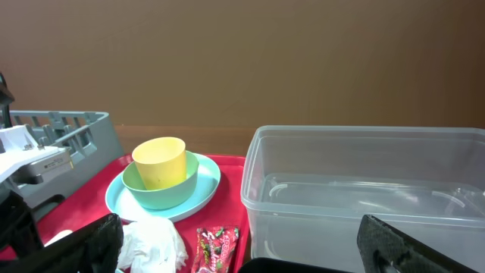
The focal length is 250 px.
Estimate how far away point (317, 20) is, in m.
0.508
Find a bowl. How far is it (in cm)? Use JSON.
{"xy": [164, 198], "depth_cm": 34.1}
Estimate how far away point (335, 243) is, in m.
0.250
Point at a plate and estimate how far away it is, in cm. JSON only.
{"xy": [123, 205], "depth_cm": 37.8}
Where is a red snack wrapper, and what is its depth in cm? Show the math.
Position in the image: (217, 238)
Edges: (197, 247), (233, 252)
Span in pixels = √((233 − 197)² + (252 − 247)²) = 36 px
Actual span ≈ 4.5 cm
Depth = focal length × actual span ÷ span in pixels = 250 × 4.5 ÷ 36 = 31.2 cm
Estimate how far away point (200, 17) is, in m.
0.548
